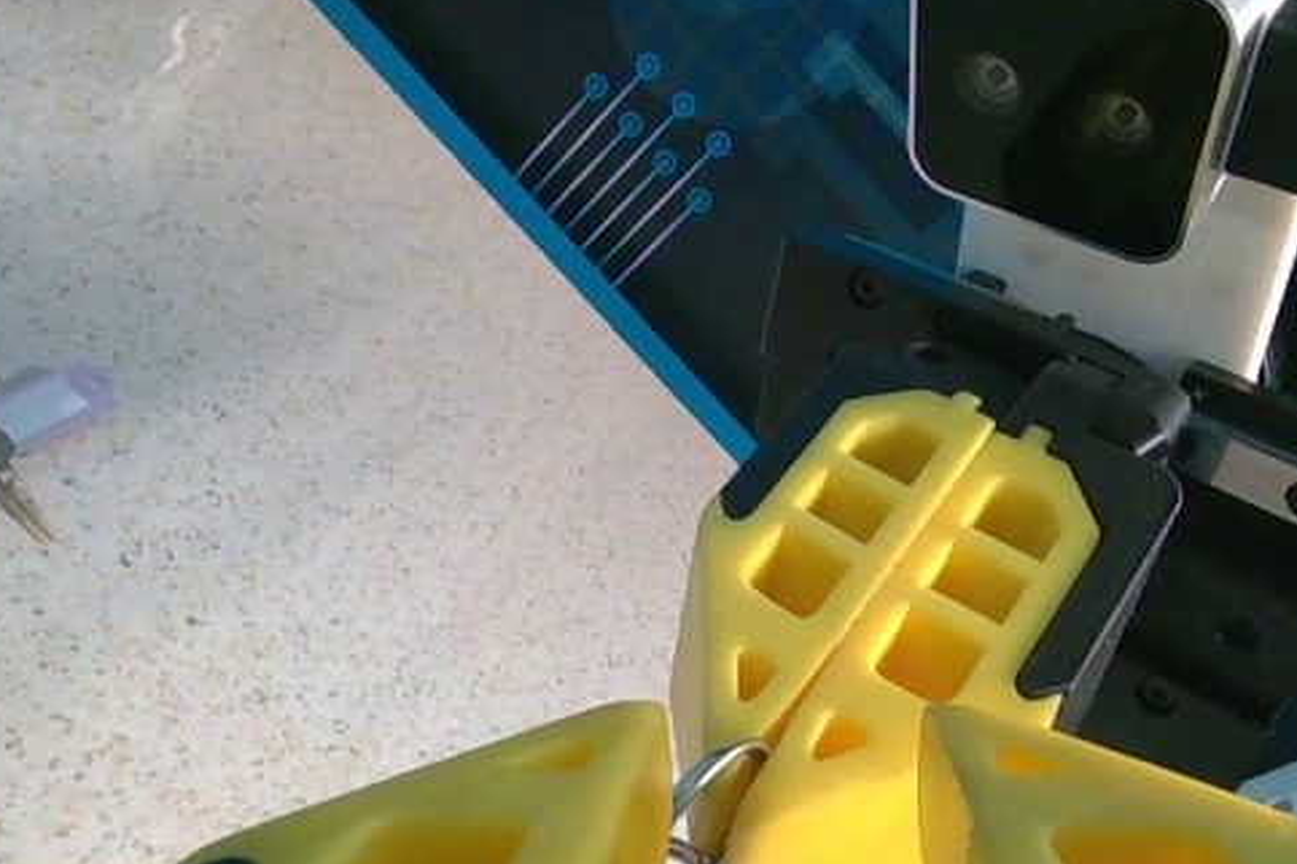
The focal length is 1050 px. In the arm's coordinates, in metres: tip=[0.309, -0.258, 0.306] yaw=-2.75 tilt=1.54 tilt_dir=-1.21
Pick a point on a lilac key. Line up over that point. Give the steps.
Lilac key: pixel (36, 407)
Where the gripper would land: below the image
Gap right in the image ≈ -0.121 m
Gap up in the image ≈ 0.254 m
Image right, in the arm's axes = (cos(yaw), sin(yaw)) = (cos(-2.75), sin(-2.75)) = (-0.924, -0.382)
Image up, in the arm's axes = (-sin(yaw), cos(yaw)) = (0.382, -0.924)
Move = gap right * image right + gap up * image up = -0.121 * (-0.924, -0.382) + 0.254 * (0.382, -0.924) = (0.209, -0.188) m
Goal = tip + move = (0.309, -0.258) + (0.209, -0.188) = (0.518, -0.446) m
Distance to move = sqrt(0.209^2 + (-0.188)^2) = 0.281 m
Lined up to begin with (within 0.02 m)? 0.281 >= 0.02, so no
